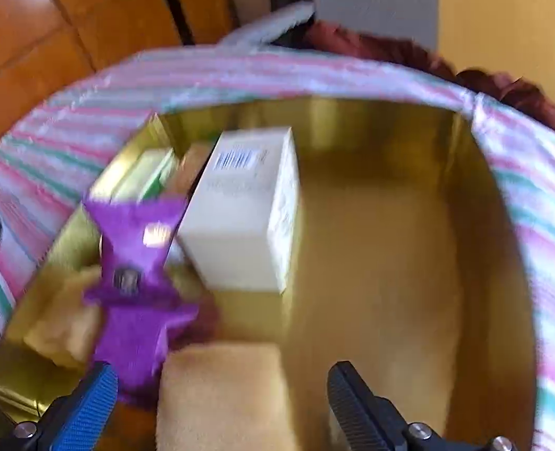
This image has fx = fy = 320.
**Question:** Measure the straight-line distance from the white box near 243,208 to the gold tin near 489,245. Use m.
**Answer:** 0.147 m

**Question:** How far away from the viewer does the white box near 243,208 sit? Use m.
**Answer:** The white box near 243,208 sits about 0.165 m away.

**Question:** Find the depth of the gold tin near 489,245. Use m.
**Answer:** The depth is 0.162 m.

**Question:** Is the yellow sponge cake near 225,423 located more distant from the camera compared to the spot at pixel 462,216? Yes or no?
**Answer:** no

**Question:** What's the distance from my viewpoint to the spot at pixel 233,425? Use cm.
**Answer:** The spot at pixel 233,425 sits about 10.3 cm away.

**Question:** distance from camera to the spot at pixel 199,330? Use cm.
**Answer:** I'd say 18.0 cm.

